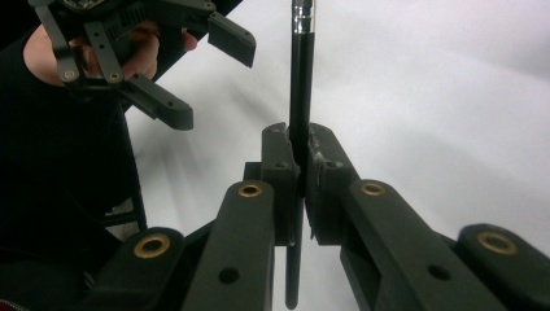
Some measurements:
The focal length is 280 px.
<question>What's the camera's distance to point (x=151, y=31)? Tell me briefly.</question>
<answer>Close to 22.3 cm.</answer>
<question>Distance of point (x=414, y=52) from camera < 10 cm?</question>
<answer>No.</answer>
<question>what's the real distance point (x=241, y=119) to point (x=467, y=125)
Tell me briefly.</question>
<answer>They're about 18.8 cm apart.</answer>
